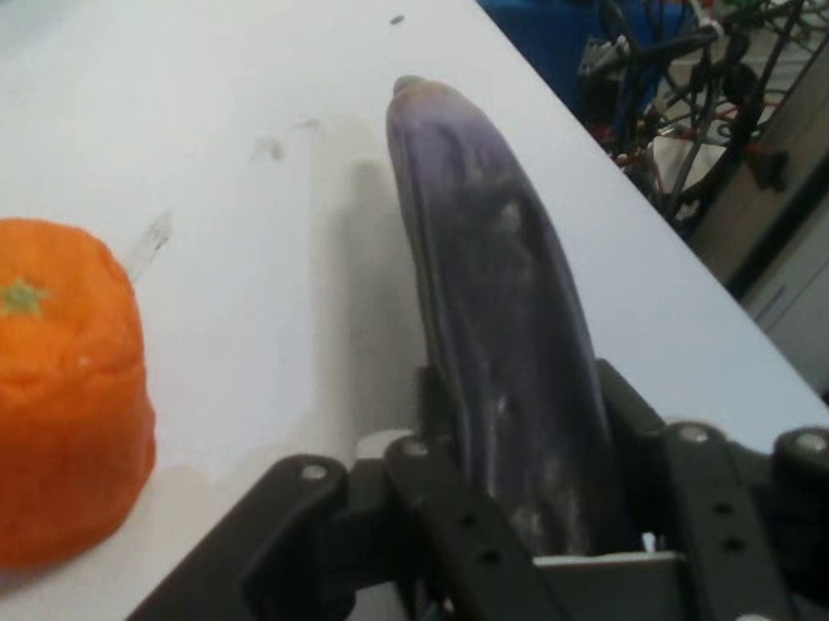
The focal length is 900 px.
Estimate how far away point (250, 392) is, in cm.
22.3
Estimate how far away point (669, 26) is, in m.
0.91
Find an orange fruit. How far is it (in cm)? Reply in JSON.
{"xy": [8, 382], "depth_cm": 15.4}
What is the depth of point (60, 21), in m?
0.31
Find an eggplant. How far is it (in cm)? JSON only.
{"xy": [500, 337], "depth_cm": 17.4}
